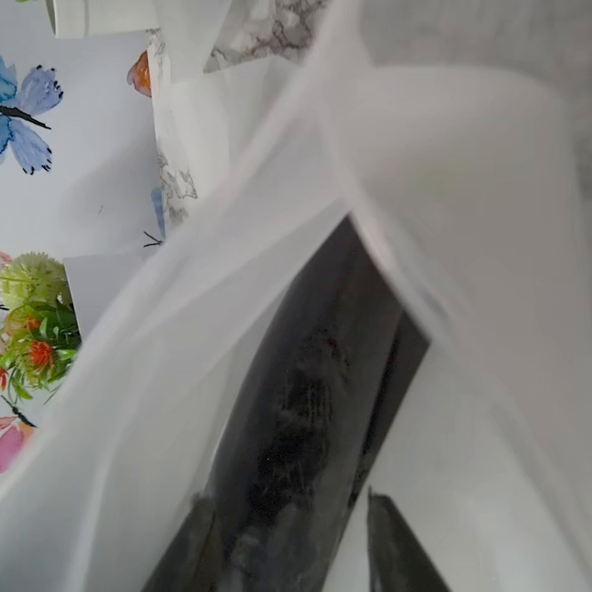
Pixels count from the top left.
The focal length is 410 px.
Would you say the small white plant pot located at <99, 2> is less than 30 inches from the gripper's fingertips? yep
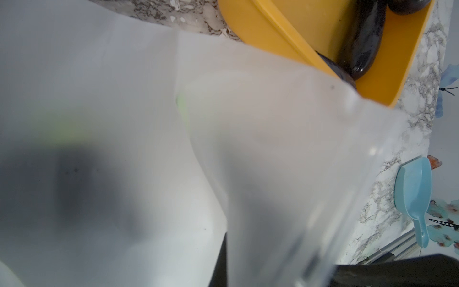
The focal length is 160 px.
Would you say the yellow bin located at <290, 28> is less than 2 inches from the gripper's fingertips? nope
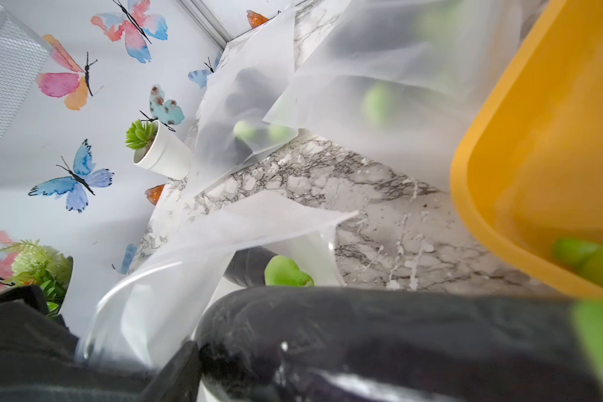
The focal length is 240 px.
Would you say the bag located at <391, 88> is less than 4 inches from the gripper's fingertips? nope
